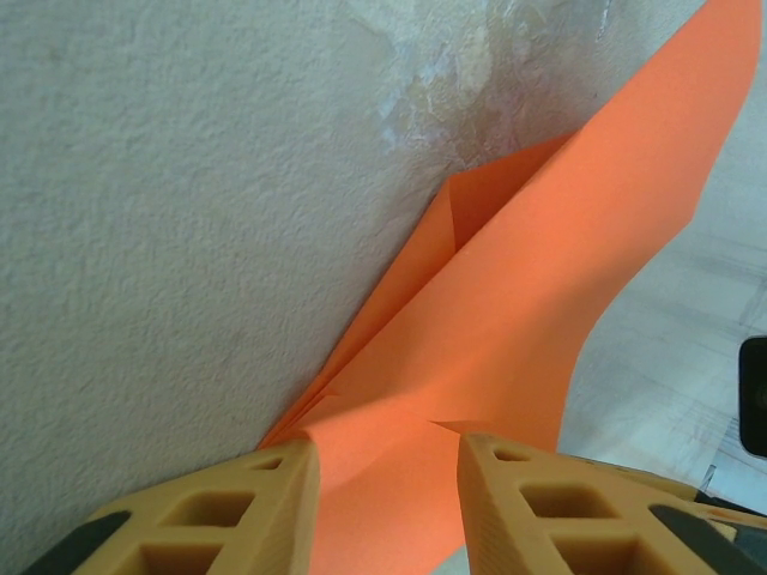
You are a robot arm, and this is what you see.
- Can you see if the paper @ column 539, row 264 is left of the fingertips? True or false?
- False.
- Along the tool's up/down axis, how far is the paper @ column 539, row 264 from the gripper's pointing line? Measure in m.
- Up by 0.024 metres.
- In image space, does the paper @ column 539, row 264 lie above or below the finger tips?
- Above.
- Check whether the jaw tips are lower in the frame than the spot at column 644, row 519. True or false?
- False.
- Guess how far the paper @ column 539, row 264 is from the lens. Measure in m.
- 0.119 metres.
